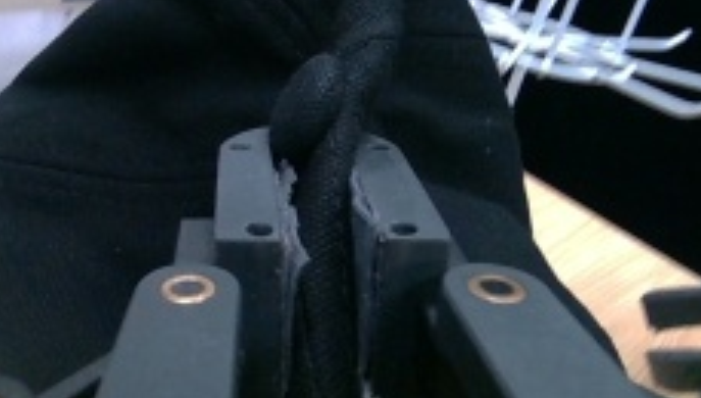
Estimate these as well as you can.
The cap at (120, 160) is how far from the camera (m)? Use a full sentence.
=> The camera is separated from the cap at (120, 160) by 0.155 m.
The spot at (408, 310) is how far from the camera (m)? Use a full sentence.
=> The camera is separated from the spot at (408, 310) by 0.088 m.
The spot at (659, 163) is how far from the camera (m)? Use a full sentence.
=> The camera is separated from the spot at (659, 163) by 1.127 m.
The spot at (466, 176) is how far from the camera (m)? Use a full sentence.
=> The camera is separated from the spot at (466, 176) by 0.170 m.
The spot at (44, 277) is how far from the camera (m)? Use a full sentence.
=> The camera is separated from the spot at (44, 277) by 0.138 m.
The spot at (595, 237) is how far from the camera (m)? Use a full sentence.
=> The camera is separated from the spot at (595, 237) by 0.619 m.
